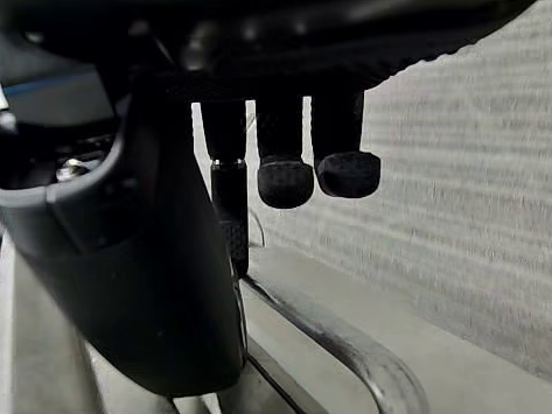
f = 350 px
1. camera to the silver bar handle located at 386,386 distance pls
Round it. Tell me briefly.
The silver bar handle located at 386,386 sits about 0.14 m away.
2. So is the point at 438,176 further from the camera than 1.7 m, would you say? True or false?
False.
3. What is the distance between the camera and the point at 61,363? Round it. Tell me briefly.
I'd estimate 0.10 m.
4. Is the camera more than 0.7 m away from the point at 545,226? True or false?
False.
